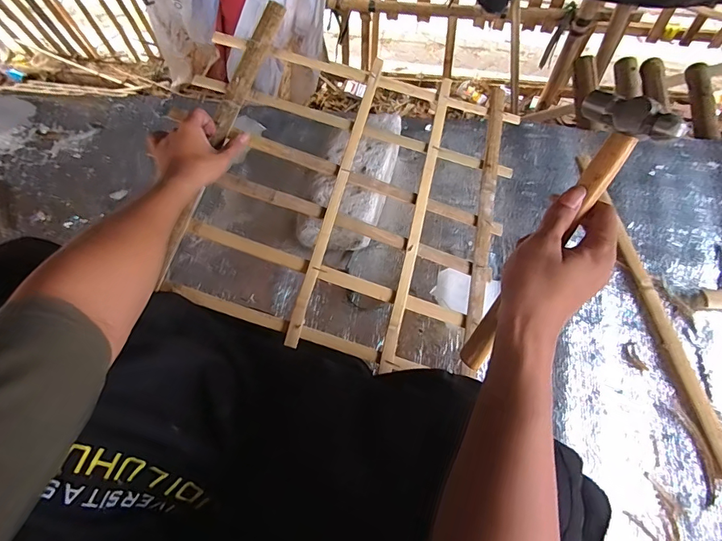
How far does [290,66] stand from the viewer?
1.38m

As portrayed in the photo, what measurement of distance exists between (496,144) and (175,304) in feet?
1.76

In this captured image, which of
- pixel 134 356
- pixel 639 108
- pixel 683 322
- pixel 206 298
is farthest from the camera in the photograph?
pixel 683 322

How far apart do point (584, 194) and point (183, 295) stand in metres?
0.46

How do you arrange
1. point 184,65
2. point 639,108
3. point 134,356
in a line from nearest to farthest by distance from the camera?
point 639,108 < point 134,356 < point 184,65

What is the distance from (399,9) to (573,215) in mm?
1144

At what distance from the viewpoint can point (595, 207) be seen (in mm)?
341

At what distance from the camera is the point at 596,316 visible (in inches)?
24.72

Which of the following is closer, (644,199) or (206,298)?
(206,298)

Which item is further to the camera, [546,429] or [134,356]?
[134,356]

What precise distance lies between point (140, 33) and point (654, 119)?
185.7 centimetres

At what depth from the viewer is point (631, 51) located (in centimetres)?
130.3

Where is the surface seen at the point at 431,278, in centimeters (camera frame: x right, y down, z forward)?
(11.0, 0.9, 65.9)

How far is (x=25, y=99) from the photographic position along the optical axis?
0.82 metres

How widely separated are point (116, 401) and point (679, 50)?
64.56 inches

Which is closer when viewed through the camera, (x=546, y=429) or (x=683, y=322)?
(x=546, y=429)

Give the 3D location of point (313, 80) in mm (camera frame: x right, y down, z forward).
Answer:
(-156, -624, 1296)

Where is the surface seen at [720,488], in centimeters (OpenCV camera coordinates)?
(44.5, 26.7, 54.6)

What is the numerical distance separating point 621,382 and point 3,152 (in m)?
1.13

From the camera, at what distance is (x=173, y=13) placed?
3.951 feet

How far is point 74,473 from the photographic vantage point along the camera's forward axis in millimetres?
354

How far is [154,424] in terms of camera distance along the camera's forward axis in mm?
394

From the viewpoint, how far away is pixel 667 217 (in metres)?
0.69
